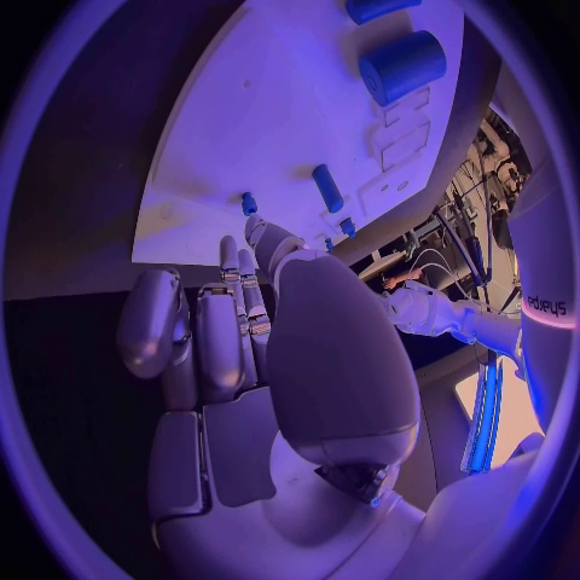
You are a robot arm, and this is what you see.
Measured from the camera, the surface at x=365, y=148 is 14.2 cm away.
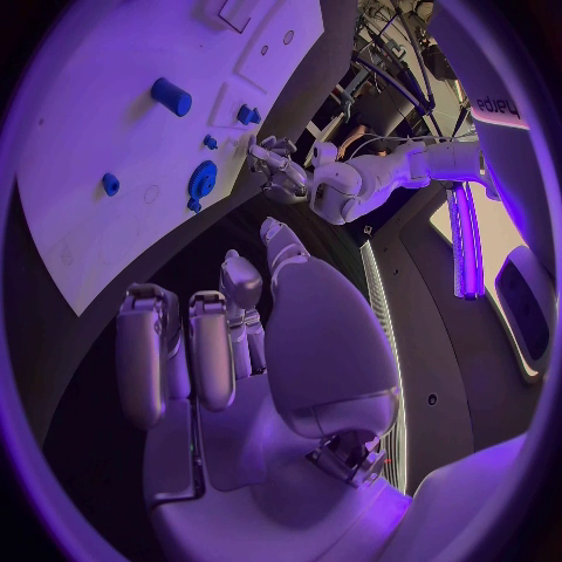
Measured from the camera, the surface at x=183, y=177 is 19.5 cm away.
